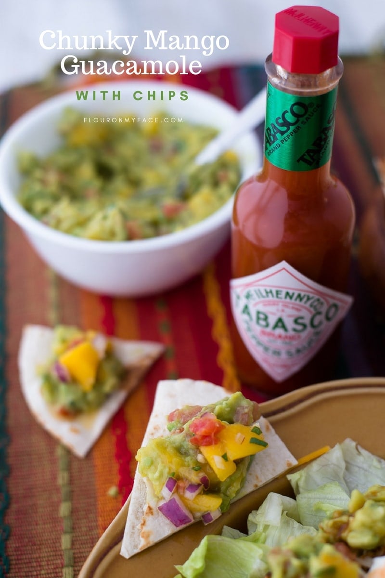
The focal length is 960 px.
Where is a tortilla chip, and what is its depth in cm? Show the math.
Position in the image: (163, 405)
Edges: (120, 552), (260, 417)
Apparent size = sqrt((260 - 120)^2 + (552 - 417)^2) = 194 px
Actual size ≈ 7.1 cm
Depth = focal length * actual size / apparent size = 960 * 7.1 / 194 = 35.1 cm
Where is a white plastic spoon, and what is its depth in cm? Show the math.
Position in the image: (235, 129)
Edges: (198, 164), (265, 99)
Apparent size = sqrt((265 - 198)^2 + (164 - 99)^2) = 93 px
Actual size ≈ 4.5 cm
Depth = focal length * actual size / apparent size = 960 * 4.5 / 93 = 46.5 cm
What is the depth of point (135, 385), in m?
0.443
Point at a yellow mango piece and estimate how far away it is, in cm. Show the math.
Position in the image: (82, 364)
Edges: (77, 345), (89, 390)
Apparent size = sqrt((89 - 77)^2 + (390 - 345)^2) = 47 px
Actual size ≈ 2.1 cm
Depth = focal length * actual size / apparent size = 960 * 2.1 / 47 = 42.9 cm
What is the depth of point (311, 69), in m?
0.322
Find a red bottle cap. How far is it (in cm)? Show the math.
Position in the image: (306, 39)
Edges: (300, 72), (312, 6)
Apparent size = sqrt((312 - 300)^2 + (72 - 6)^2) = 67 px
Actual size ≈ 2.3 cm
Depth = focal length * actual size / apparent size = 960 * 2.3 / 67 = 33.0 cm
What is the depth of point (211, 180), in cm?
47.8
